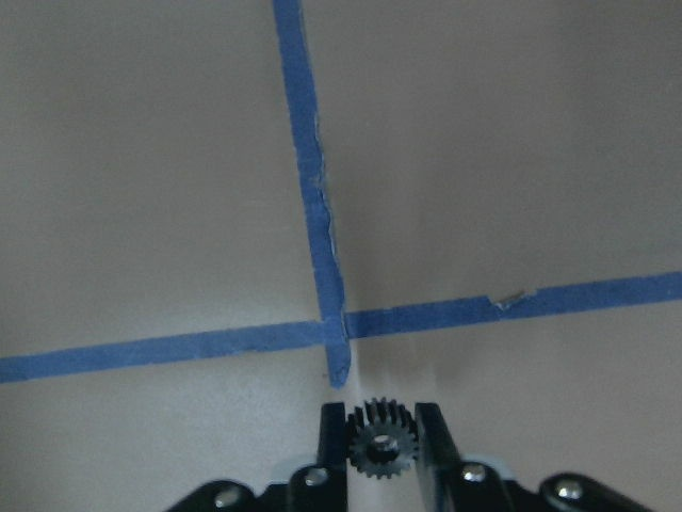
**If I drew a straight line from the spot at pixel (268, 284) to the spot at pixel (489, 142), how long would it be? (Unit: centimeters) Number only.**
9.1

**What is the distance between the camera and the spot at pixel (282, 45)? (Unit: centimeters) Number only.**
16.5

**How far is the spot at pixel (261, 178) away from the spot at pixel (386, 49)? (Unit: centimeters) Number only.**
6.0

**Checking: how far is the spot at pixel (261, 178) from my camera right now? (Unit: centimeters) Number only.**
17.2

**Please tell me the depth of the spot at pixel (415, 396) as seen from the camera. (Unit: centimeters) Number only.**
18.1

